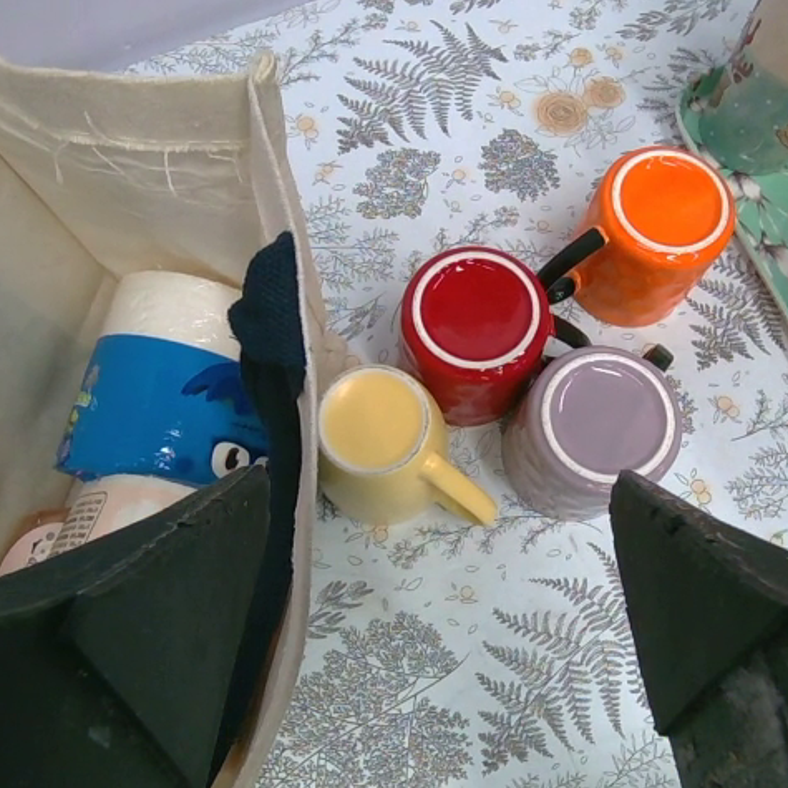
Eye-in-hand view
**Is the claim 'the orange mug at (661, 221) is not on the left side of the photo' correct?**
yes

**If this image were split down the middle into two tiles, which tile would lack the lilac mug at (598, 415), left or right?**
left

